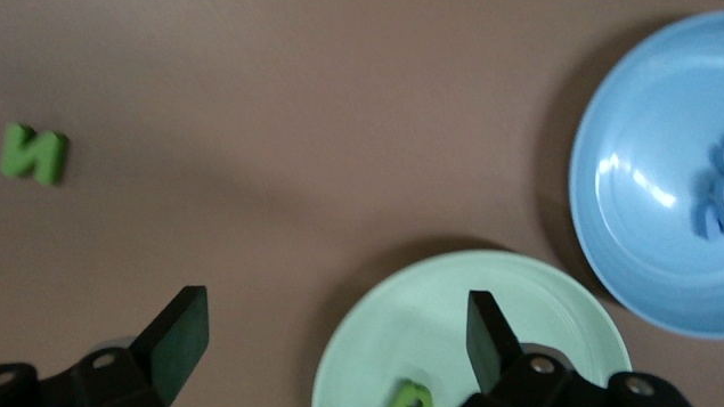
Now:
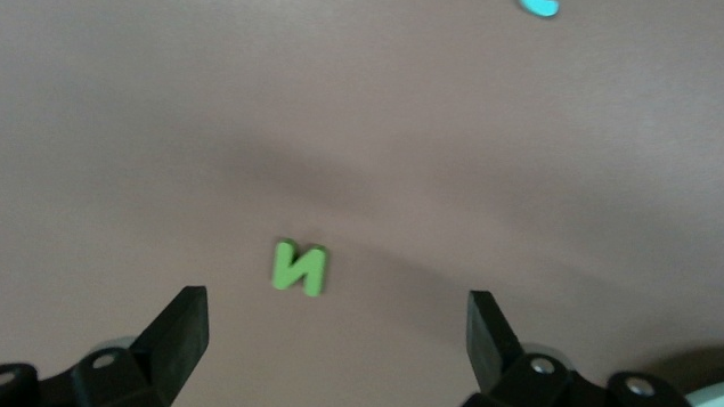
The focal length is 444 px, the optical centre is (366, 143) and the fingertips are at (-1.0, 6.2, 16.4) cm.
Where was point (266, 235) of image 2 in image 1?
[0, 120]
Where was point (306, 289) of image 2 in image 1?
[37, 177]
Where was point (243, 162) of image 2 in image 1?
out of view
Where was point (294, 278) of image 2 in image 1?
[25, 165]
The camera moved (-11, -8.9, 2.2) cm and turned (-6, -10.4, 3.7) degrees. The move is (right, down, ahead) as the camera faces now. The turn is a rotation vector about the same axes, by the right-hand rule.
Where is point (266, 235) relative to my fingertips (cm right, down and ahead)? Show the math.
Same point in image 1: (0, 120)
Lens distortion: small
Without the rotation = (0, 120) rotated by (6, 10.4, -3.7) degrees = (115, 97)
Shift in x = 115 − 266 = -151 px
Pixels from centre = 115 − 366 = -251 px
Depth = (focal length × move right − pixels from centre × move ahead) / shift = (444 × (-11) − (-251) × 2.2) / (-151) = (-4884 − (-552.2)) / (-151) = -4331.8 / (-151) = 28.7 cm
Right of the camera = (x − centre x) × depth / focal length = (266 − 366) × 28.7 / 444 = -6.5 cm
Down from the camera = (y − centre y) × depth / focal length = (235 − 143) × 28.7 / 444 = 5.9 cm
From the fingertips = (right, down, depth) − fingertips = (-6.5, 5.9, 28.7) − (-1.0, 6.2, 16.4) = (-5.5, -0.3, 12.3) cm
Between the fingers? no
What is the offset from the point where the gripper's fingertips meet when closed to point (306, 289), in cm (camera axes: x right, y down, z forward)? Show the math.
Same point in image 1: (37, 177)
Lens distortion: small
Without the rotation = (37, 177) rotated by (6, 10.4, -3.7) degrees = (150, 146)
Shift in x = 150 − 306 = -156 px
Pixels from centre = 150 − 366 = -216 px
Depth = (focal length × move right − pixels from centre × move ahead) / shift = (444 × (-11) − (-216) × 2.2) / (-156) = (-4884 − (-475.2)) / (-156) = -4408.8 / (-156) = 28.3 cm
Right of the camera = (x − centre x) × depth / focal length = (306 − 366) × 28.3 / 444 = -3.8 cm
Down from the camera = (y − centre y) × depth / focal length = (289 − 143) × 28.3 / 444 = 9.3 cm
From the fingertips = (right, down, depth) − fingertips = (-3.8, 9.3, 28.3) − (-1.0, 6.2, 16.4) = (-2.8, 3.1, 11.9) cm
Between the fingers? no
